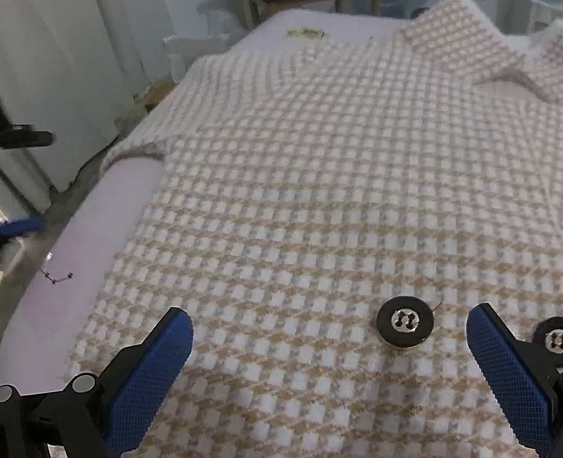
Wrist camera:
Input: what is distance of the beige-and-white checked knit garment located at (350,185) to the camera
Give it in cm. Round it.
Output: The beige-and-white checked knit garment located at (350,185) is at a depth of 21 cm.
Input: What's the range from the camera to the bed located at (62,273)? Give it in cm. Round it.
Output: The z-distance from the camera to the bed located at (62,273) is 19 cm.
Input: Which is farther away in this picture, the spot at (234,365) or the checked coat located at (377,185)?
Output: In terms of distance to the camera, between the spot at (234,365) and the checked coat located at (377,185) the larger belongs to the checked coat located at (377,185).
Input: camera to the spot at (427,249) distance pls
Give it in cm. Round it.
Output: From the viewpoint of this photo, the spot at (427,249) is 17 cm away.
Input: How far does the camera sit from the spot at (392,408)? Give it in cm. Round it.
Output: The z-distance from the camera to the spot at (392,408) is 13 cm.
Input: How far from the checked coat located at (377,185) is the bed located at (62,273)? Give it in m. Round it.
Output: The segment joining the bed located at (62,273) and the checked coat located at (377,185) has a length of 0.21 m.
